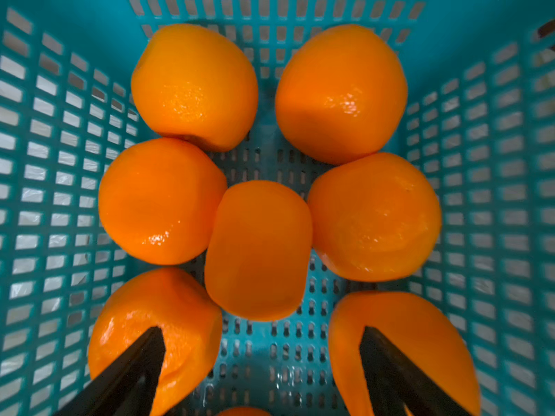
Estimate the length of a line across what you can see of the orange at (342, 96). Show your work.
Actual span ≈ 6.7 cm
Opposite edges: (296, 53), (387, 139)
Span in the image = √((387 − 296)² + (139 − 53)²) = 125 px
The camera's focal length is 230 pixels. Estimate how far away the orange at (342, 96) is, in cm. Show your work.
Distance = focal length × actual span ÷ span in the image = 230 × 6.7 ÷ 125 = 12.3 cm
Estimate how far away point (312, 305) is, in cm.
17.4
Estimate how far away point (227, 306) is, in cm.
11.5
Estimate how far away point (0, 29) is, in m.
0.099
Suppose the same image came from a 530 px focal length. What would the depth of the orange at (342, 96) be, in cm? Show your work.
Distance = focal length × actual span ÷ span in the image = 530 × 6.7 ÷ 125 = 28.4 cm
